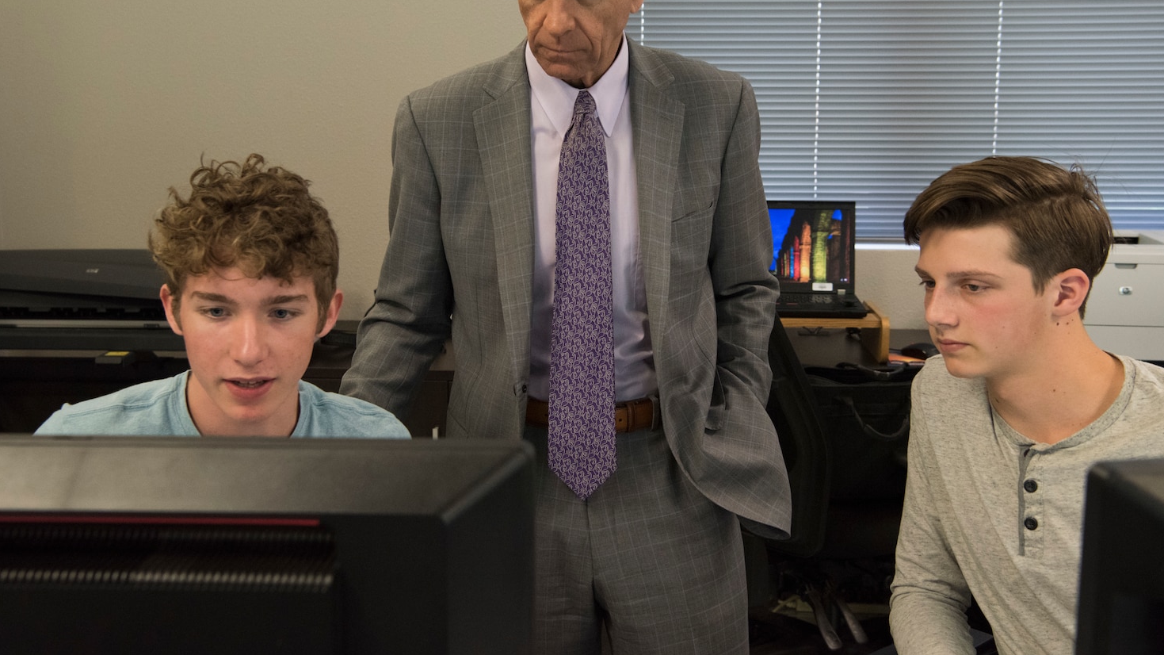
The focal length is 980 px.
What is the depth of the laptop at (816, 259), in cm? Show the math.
Edge pixels: (816, 201), (816, 317)
Physical size ≈ 34.4 cm
Size in pixels = 317 − 201 = 116 px
Depth = focal length × physical size / size in pixels = 980 × 34.4 / 116 = 290.6 cm
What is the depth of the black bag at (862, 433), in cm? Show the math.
Edge pixels: (862, 367), (862, 500)
Physical size ≈ 33.4 cm
Size in pixels = 500 − 367 = 133 px
Depth = focal length × physical size / size in pixels = 980 × 33.4 / 133 = 246.1 cm
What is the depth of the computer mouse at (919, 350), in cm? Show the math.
Edge pixels: (900, 353), (937, 349)
Physical size ≈ 10.6 cm
Size in pixels = √((937 − 900)² + (353 − 349)²) = 37 px
Depth = focal length × physical size / size in pixels = 980 × 10.6 / 37 = 280.8 cm
